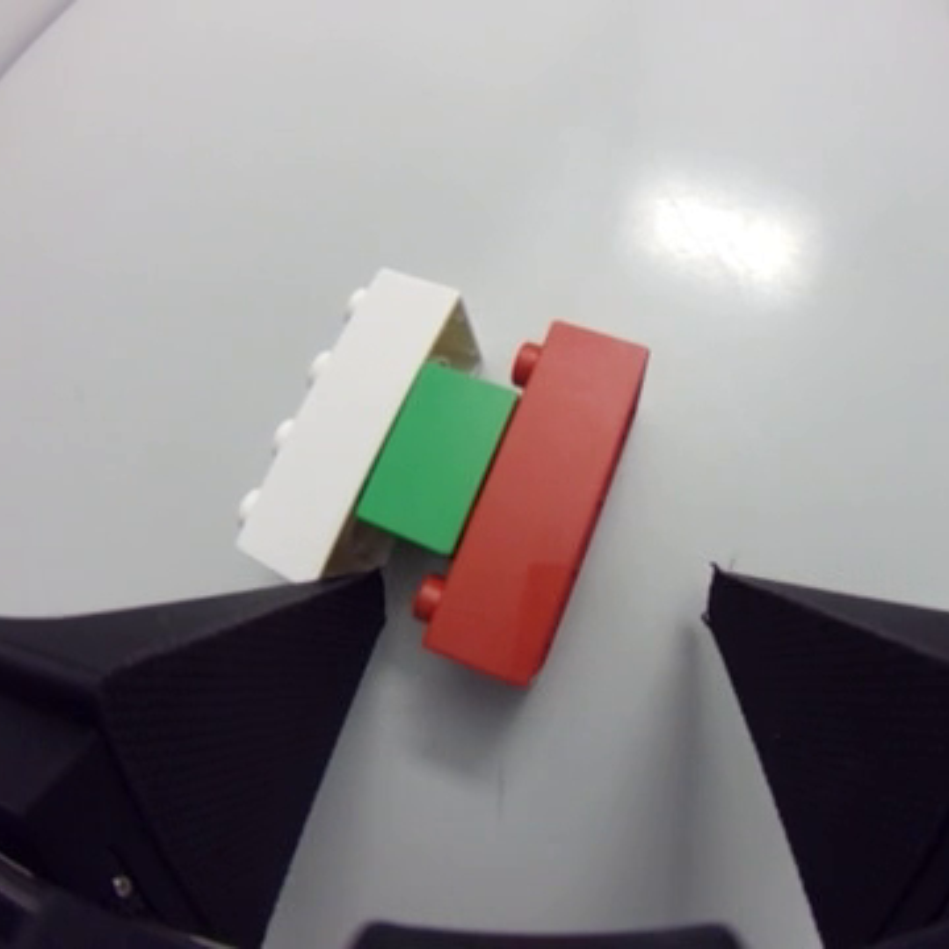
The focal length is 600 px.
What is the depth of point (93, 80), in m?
0.217
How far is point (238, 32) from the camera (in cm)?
20.7
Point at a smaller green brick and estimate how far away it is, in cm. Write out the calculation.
Pixel: (454, 412)
Edge pixels: (402, 535), (468, 377)
Apparent size = sqrt((468 - 402)^2 + (535 - 377)^2) = 171 px
Actual size: about 3.0 cm
Depth = focal length * actual size / apparent size = 600 * 3.0 / 171 = 10.5 cm
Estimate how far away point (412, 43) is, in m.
0.188
